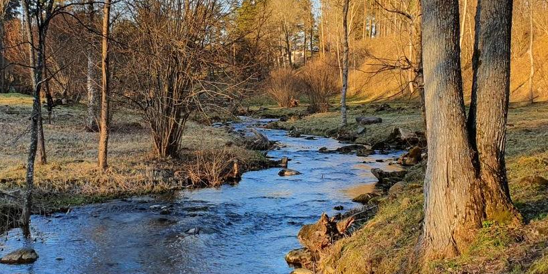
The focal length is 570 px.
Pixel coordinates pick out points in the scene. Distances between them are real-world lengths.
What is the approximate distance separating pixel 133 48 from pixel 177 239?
296 inches

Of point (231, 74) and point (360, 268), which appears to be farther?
point (231, 74)

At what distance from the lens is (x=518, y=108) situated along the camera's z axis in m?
33.6

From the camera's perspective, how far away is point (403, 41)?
48078 millimetres

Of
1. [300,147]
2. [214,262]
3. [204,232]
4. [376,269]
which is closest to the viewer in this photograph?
[376,269]

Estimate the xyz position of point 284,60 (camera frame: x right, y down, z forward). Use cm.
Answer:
(99, -848, 6450)

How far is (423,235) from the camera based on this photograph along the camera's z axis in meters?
6.60

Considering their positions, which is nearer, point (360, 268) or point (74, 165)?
point (360, 268)

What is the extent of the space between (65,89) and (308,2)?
46.3 m

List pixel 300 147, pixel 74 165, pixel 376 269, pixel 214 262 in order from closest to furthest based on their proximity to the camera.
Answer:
1. pixel 376 269
2. pixel 214 262
3. pixel 74 165
4. pixel 300 147

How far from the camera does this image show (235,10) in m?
16.1

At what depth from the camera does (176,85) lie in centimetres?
1563

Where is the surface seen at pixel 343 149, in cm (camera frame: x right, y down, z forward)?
(244, 47, 2112)

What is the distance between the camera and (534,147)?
14884mm

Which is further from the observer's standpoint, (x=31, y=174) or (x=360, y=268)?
(x=31, y=174)

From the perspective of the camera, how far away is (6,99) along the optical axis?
29938 millimetres

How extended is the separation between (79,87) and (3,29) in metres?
8.28

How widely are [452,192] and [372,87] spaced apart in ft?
159

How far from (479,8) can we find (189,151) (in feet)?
37.7

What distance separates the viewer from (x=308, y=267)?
27.4ft

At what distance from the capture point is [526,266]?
554 centimetres

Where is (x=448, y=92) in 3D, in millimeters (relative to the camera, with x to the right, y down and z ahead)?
(1795, -462, 6312)

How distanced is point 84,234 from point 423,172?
7658mm
